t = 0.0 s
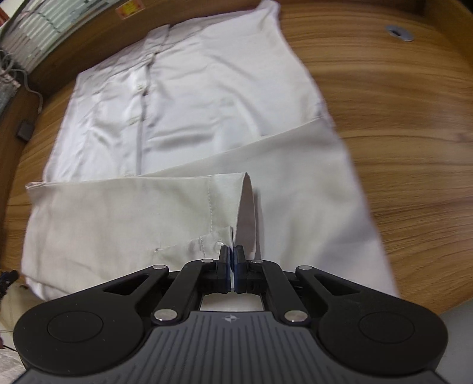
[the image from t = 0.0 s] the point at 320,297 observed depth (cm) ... 6
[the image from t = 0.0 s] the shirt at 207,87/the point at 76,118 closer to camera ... shirt at 207,87
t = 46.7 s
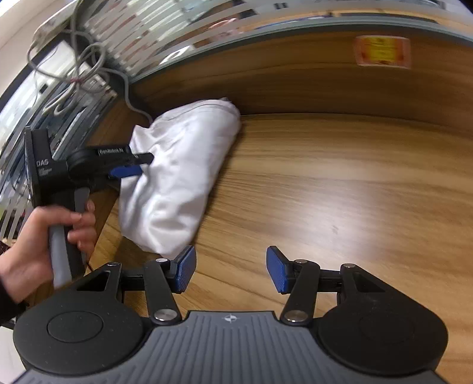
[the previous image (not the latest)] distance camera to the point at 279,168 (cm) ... 21
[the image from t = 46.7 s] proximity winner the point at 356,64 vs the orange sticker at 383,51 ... orange sticker at 383,51
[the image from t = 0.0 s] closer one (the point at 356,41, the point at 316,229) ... point at 316,229
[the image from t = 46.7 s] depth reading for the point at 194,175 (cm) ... 29
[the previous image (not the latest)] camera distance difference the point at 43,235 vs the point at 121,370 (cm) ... 25
